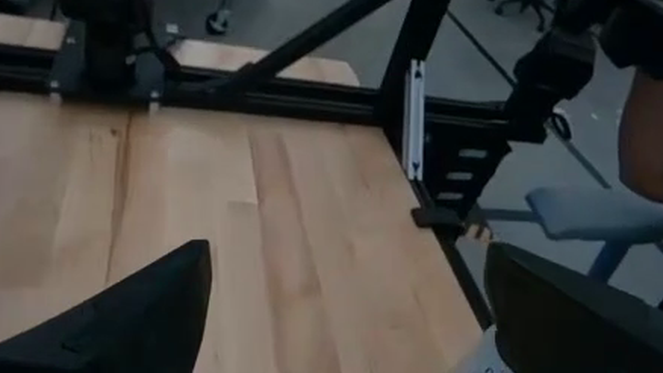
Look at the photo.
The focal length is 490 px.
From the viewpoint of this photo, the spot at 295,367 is 38.3 centimeters away.
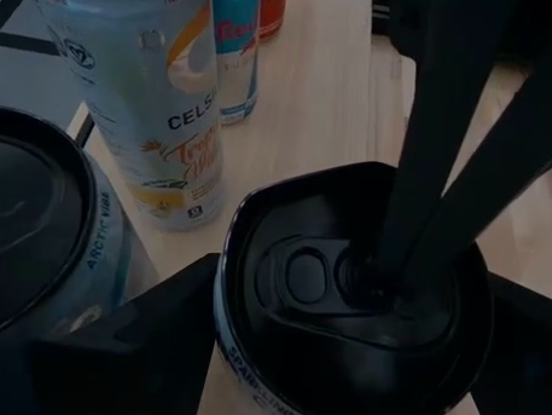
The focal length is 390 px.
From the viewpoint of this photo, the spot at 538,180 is 34.0 centimeters away.
